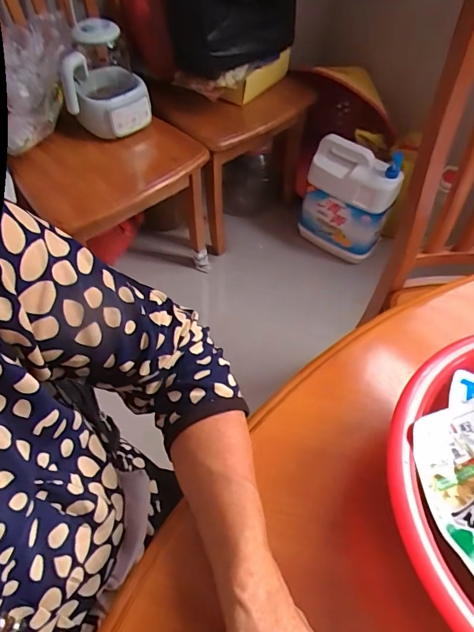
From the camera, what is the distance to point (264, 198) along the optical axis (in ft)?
5.091

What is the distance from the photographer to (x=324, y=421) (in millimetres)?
357

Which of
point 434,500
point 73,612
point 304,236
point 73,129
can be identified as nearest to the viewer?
point 434,500

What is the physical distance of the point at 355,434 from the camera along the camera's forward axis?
353mm

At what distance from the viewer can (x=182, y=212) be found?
1.468 metres

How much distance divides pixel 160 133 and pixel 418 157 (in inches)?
29.20

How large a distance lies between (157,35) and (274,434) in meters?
1.156

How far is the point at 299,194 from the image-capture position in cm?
152.2

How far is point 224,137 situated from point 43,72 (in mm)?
444

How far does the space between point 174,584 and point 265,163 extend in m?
1.336

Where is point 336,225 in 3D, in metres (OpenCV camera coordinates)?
(0.306, -0.279, 1.346)

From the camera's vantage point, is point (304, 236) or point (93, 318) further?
point (304, 236)

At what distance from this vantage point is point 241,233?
1545 mm

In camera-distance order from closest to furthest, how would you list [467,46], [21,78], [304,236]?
1. [467,46]
2. [21,78]
3. [304,236]

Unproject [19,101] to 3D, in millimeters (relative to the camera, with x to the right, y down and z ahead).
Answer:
(-506, -499, 1018)

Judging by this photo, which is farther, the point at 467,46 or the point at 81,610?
the point at 467,46

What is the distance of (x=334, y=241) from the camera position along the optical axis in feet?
4.597

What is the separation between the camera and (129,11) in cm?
113.6

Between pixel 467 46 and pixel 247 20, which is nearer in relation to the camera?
pixel 467 46

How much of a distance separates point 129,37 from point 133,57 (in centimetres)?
4.6

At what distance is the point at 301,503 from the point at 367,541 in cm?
5.0

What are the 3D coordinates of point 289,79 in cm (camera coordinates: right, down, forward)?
(15.7, -70.9, 131.1)

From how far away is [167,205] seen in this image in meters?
1.465
